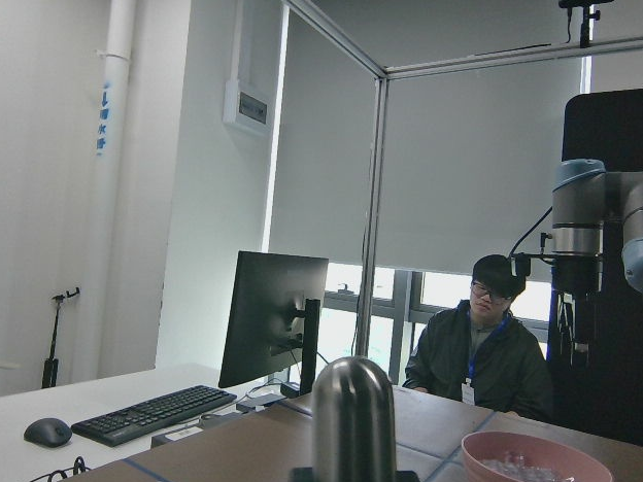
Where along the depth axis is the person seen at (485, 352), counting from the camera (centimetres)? 192.9 centimetres.
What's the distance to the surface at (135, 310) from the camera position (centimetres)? Around 247.9 centimetres.
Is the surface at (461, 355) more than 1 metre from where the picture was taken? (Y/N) Y
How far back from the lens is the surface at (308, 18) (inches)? It's roughly 42.0 inches from the lens.
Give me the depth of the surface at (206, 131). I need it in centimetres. The depth is 262.1 centimetres.
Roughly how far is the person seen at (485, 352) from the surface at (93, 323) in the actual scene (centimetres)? Around 193.8 centimetres, point to point.
